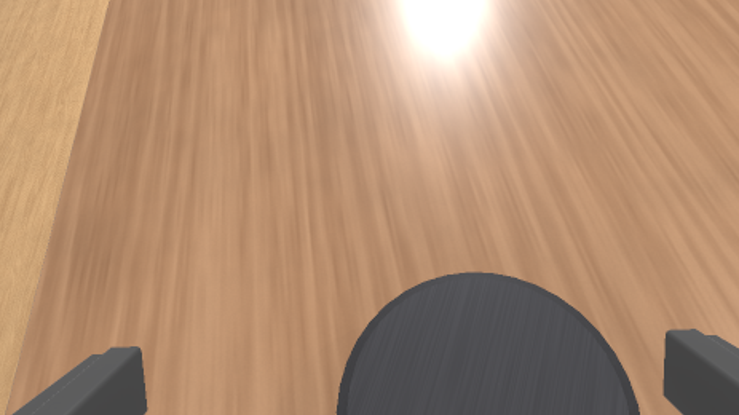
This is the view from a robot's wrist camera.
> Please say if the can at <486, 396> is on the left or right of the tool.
right
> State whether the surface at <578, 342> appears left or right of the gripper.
right
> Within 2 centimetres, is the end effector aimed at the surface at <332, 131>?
No.
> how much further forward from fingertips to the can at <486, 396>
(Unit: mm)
40
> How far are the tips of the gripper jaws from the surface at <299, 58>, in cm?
22.7
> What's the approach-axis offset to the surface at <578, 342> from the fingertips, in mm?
47
